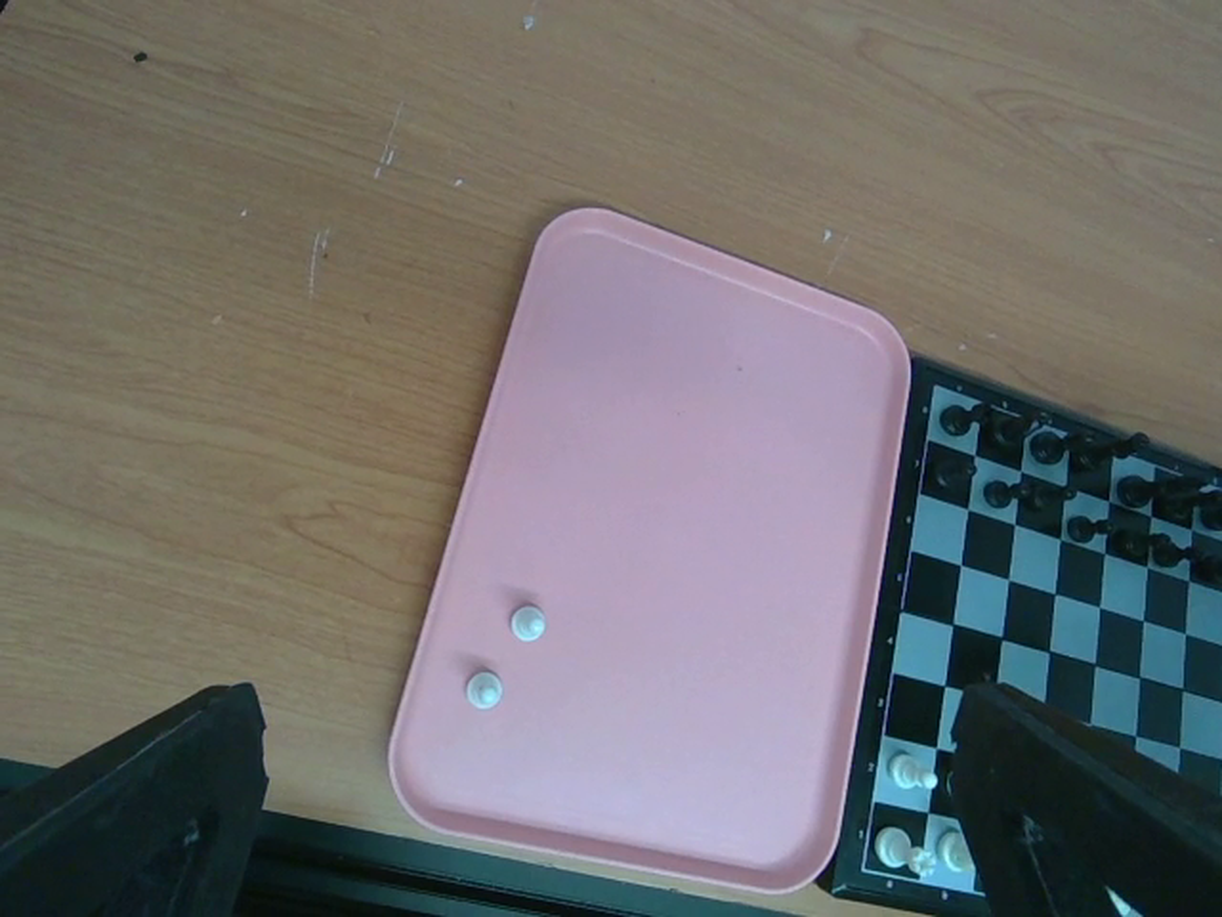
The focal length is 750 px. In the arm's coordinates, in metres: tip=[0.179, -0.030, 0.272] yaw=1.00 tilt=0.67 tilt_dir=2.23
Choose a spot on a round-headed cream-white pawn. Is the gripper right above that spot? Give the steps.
Round-headed cream-white pawn: at (485, 688)
Spot straight below the gripper: (463, 641)
Offset right in the picture ≈ 0.010 m
Offset up in the picture ≈ -0.020 m
Picture right, in the arm's axes = (cos(yaw), sin(yaw)) = (cos(1.00), sin(1.00)) = (0.540, 0.841)
Picture up, in the arm's axes = (-sin(yaw), cos(yaw)) = (-0.841, 0.540)
Move = offset right · picture right + offset up · picture up = 0.010 · (0.540, 0.841) + (-0.020) · (-0.841, 0.540) = (0.022, -0.002) m
Goal = tip + move = (0.179, -0.030) + (0.022, -0.002) = (0.201, -0.032) m
Length of the move = √(0.022² + (-0.002)²) = 0.022 m
Lined up (within 0.02 m)? 0.022 ≥ 0.02, so no
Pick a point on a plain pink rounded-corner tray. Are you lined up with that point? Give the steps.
Plain pink rounded-corner tray: at (680, 482)
Spot straight below the gripper: (463, 641)
Offset right in the picture ≈ 0.106 m
Offset up in the picture ≈ 0.078 m
Picture right, in the arm's axes = (cos(yaw), sin(yaw)) = (cos(1.00), sin(1.00)) = (0.540, 0.841)
Picture up, in the arm's axes = (-sin(yaw), cos(yaw)) = (-0.841, 0.540)
Move = offset right · picture right + offset up · picture up = 0.106 · (0.540, 0.841) + 0.078 · (-0.841, 0.540) = (-0.008, 0.131) m
Goal = tip + move = (0.179, -0.030) + (-0.008, 0.131) = (0.171, 0.101) m
Length of the move = √((-0.008)² + 0.131²) = 0.131 m
Lined up (within 0.02 m)? 0.131 ≥ 0.02, so no
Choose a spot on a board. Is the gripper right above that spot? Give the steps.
Board: at (1110, 635)
Spot straight below the gripper: (463, 641)
Offset right in the picture ≈ 0.359 m
Offset up in the picture ≈ 0.000 m
Picture right, in the arm's axes = (cos(yaw), sin(yaw)) = (cos(1.00), sin(1.00)) = (0.540, 0.841)
Picture up, in the arm's axes = (-sin(yaw), cos(yaw)) = (-0.841, 0.540)
Move = offset right · picture right + offset up · picture up = 0.359 · (0.540, 0.841) + 0.000 · (-0.841, 0.540) = (0.194, 0.302) m
Goal = tip + move = (0.179, -0.030) + (0.194, 0.302) = (0.373, 0.272) m
Length of the move = √(0.194² + 0.302²) = 0.359 m
Lined up (within 0.02 m)? 0.359 ≥ 0.02, so no
